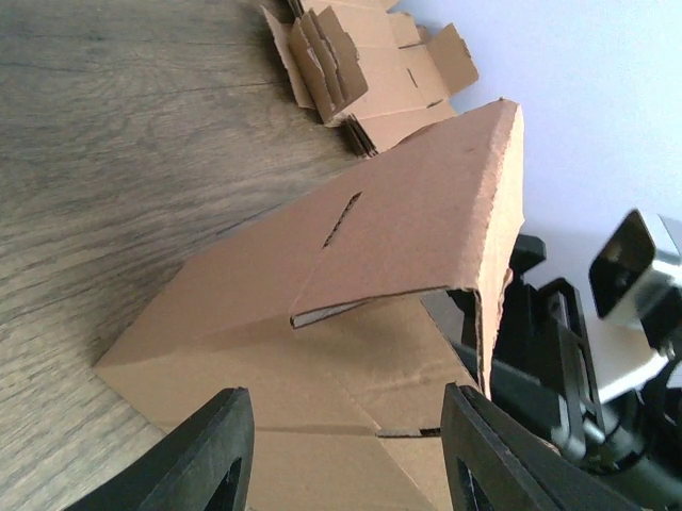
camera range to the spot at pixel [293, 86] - 0.39 m
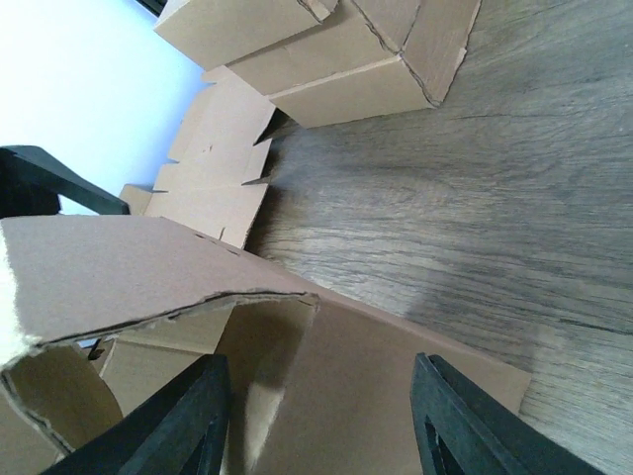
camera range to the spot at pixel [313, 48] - 0.32 m
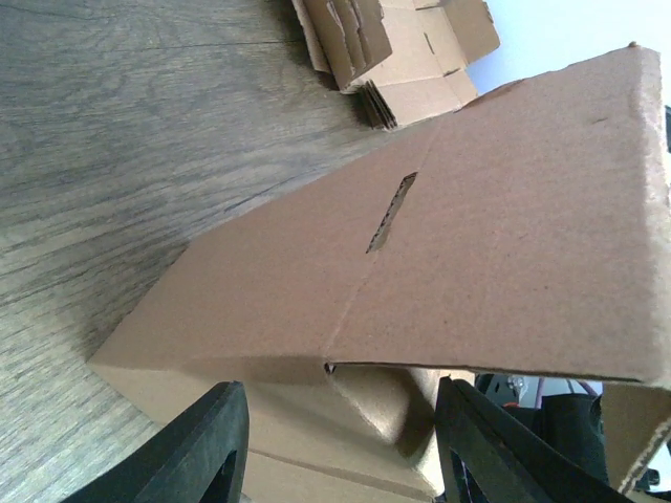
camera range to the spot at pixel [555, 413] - 0.39 m
